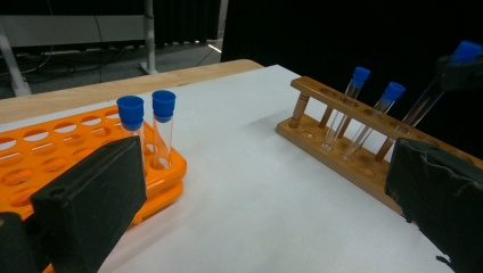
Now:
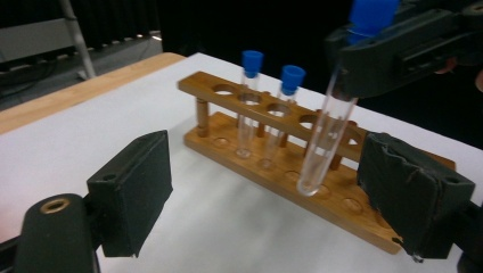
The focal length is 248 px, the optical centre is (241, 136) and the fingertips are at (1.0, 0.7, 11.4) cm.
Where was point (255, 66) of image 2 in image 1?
[362, 79]
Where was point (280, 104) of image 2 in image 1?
[373, 110]
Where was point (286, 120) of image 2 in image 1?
[380, 122]
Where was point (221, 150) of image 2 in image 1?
[308, 141]
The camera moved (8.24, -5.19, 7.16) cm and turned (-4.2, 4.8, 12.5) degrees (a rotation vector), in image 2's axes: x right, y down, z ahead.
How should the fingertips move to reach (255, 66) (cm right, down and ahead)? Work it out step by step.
Match in image 1: (362, 79)
Lens distortion: small
Without the rotation = (362, 79) rotated by (4.2, -4.8, -12.5) degrees = (323, 39)
Disparity in x = 323 − 255 = 68 px
Pixels from centre = 323 − 241 = 82 px
Depth = (focal length × move right − pixels from centre × move ahead) ÷ disparity = (248 × 8.24 − 82 × 7.16) ÷ 68 = (2043.52 − 587.12) ÷ 68 = 1456.4 ÷ 68 = 21.4 cm
Right of the camera = (x − centre x) × depth ÷ focal length = (255 − 241) × 21.4 ÷ 248 = 1.2 cm
Down from the camera = (y − centre y) × depth ÷ focal length = (66 − 136) × 21.4 ÷ 248 = -6.0 cm
Offset = (right, down, depth) − fingertips = (1.2, -6.0, 21.4) − (1.0, 0.7, 11.4) = (0.2, -6.7, 10.0) cm
Between the fingers? no
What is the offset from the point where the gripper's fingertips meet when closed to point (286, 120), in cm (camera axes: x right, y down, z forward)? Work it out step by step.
Match in image 1: (380, 122)
Lens distortion: small
Without the rotation = (380, 122) rotated by (4.2, -4.8, -12.5) degrees = (347, 78)
Disparity in x = 347 − 286 = 61 px
Pixels from centre = 347 − 241 = 106 px
Depth = (focal length × move right − pixels from centre × move ahead) ÷ disparity = (248 × 8.24 − 106 × 7.16) ÷ 61 = (2043.52 − 758.96) ÷ 61 = 1284.56 ÷ 61 = 21.1 cm
Right of the camera = (x − centre x) × depth ÷ focal length = (286 − 241) × 21.1 ÷ 248 = 3.8 cm
Down from the camera = (y − centre y) × depth ÷ focal length = (120 − 136) × 21.1 ÷ 248 = -1.4 cm
Offset = (right, down, depth) − fingertips = (3.8, -1.4, 21.1) − (1.0, 0.7, 11.4) = (2.8, -2.1, 9.7) cm
Between the fingers? no
